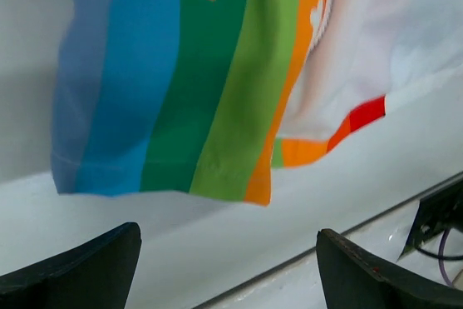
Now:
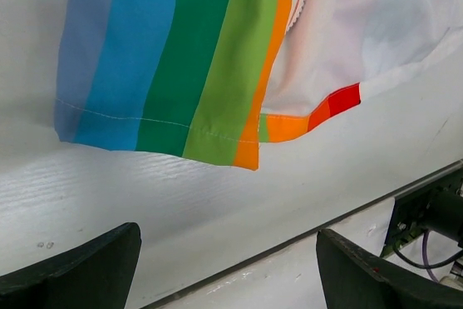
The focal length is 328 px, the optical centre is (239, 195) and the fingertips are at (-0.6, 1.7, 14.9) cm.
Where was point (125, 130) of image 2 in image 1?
[127, 175]
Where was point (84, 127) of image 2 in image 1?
[83, 176]
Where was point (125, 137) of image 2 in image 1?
[128, 180]
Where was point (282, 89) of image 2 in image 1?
[299, 114]
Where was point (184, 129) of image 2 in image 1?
[191, 166]
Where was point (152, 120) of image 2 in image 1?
[156, 162]
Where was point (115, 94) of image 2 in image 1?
[113, 146]
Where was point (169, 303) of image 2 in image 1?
out of view
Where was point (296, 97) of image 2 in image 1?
[314, 123]
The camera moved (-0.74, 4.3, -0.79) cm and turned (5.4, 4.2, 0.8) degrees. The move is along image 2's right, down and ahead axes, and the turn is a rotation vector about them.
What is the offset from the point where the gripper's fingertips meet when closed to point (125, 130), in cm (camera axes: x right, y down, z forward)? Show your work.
Same point in image 1: (127, 175)
Lens distortion: small
Without the rotation = (127, 175) rotated by (-5.4, -4.2, -0.8) degrees = (99, 208)
Shift in y = 208 - 130 = 78 px
Pixels from centre = 208 - 195 = 13 px
Depth = (focal length * move down - pixels from centre * move ahead) / shift = (328 * 4.3 - 13 * (-0.79)) / 78 = (1410.4 - (-10.27)) / 78 = 1420.67 / 78 = 18.2 cm
Right of the camera = (x - centre x) * depth / focal length = (125 - 239) * 18.2 / 328 = -6.3 cm
Down from the camera = (y - centre y) * depth / focal length = (130 - 195) * 18.2 / 328 = -3.6 cm
From the fingertips = (right, down, depth) - fingertips = (-6.3, -3.6, 18.2) - (-0.6, 1.7, 14.9) = (-5.7, -5.3, 3.3) cm
Between the fingers? no
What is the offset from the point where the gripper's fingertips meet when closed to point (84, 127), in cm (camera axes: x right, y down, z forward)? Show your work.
Same point in image 1: (83, 176)
Lens distortion: small
Without the rotation = (83, 176) rotated by (-5.4, -4.2, -0.8) degrees = (52, 209)
Shift in y = 209 - 127 = 82 px
Pixels from centre = 209 - 195 = 14 px
Depth = (focal length * move down - pixels from centre * move ahead) / shift = (328 * 4.3 - 14 * (-0.79)) / 82 = (1410.4 - (-11.06)) / 82 = 1421.46 / 82 = 17.3 cm
Right of the camera = (x - centre x) * depth / focal length = (84 - 239) * 17.3 / 328 = -8.2 cm
Down from the camera = (y - centre y) * depth / focal length = (127 - 195) * 17.3 / 328 = -3.6 cm
From the fingertips = (right, down, depth) - fingertips = (-8.2, -3.6, 17.3) - (-0.6, 1.7, 14.9) = (-7.6, -5.3, 2.4) cm
Between the fingers? no
